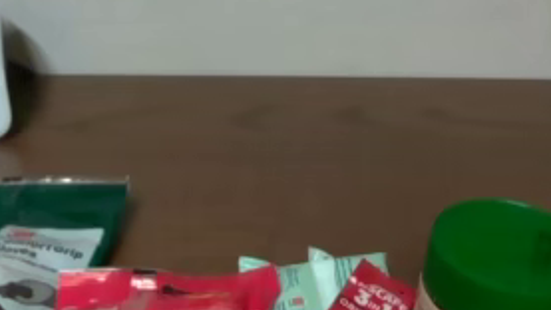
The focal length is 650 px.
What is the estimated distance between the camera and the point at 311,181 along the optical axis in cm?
45.6

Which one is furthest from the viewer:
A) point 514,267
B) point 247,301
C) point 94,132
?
point 94,132

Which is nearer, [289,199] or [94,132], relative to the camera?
[289,199]

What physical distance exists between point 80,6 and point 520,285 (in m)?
0.467

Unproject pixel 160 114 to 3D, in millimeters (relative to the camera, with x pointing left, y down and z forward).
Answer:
(97, -34, 545)

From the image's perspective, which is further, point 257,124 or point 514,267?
point 257,124

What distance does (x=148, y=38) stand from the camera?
0.596m

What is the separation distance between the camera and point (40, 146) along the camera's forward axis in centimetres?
49.4

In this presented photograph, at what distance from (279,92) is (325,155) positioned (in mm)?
117

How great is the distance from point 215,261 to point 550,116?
33.9 centimetres

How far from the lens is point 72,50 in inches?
23.61

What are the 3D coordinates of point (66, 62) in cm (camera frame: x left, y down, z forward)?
(19.5, -8.6, 60.5)

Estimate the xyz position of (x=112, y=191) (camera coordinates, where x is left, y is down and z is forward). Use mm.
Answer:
(102, 23, 404)

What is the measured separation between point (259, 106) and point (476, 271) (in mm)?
336

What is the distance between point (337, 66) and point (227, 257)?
28.6cm

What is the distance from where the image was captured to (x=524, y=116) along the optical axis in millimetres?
556

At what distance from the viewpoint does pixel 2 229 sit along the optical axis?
37.2 centimetres

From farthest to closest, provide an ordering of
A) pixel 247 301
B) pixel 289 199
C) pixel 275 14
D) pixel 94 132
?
pixel 275 14
pixel 94 132
pixel 289 199
pixel 247 301

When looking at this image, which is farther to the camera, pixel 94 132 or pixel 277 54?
pixel 277 54

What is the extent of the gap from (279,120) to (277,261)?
0.599ft

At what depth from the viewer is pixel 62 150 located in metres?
0.489

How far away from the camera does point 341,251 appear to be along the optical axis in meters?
0.389

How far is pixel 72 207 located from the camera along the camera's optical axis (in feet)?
1.284
